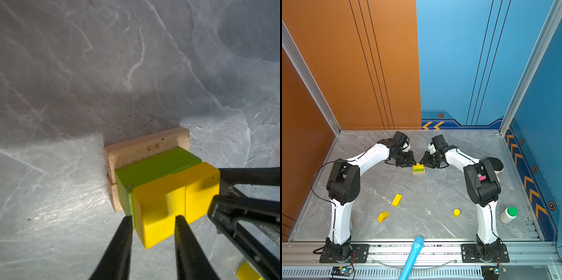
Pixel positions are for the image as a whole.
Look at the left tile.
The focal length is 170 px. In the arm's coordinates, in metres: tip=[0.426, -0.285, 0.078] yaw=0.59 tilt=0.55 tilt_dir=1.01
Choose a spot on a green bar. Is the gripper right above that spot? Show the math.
Green bar: at (154, 165)
Going straight down, the gripper lands at: (151, 224)
Error right in the picture ≈ 0.019 m
Error up in the picture ≈ 0.016 m
Picture right, in the arm's axes = (cos(yaw), sin(yaw)) = (cos(0.59), sin(0.59)) = (0.831, 0.556)
Picture up, in the arm's axes = (-sin(yaw), cos(yaw)) = (-0.556, 0.831)
Move = error right · picture right + error up · picture up = 0.019 · (0.831, 0.556) + 0.016 · (-0.556, 0.831) = (0.007, 0.024) m
New position = tip + move = (0.426, -0.285) + (0.007, 0.024) = (0.433, -0.261) m
Distance to move = √(0.007² + 0.024²) = 0.025 m
Lined up (within 0.02 m)? 0.025 ≥ 0.02, so no
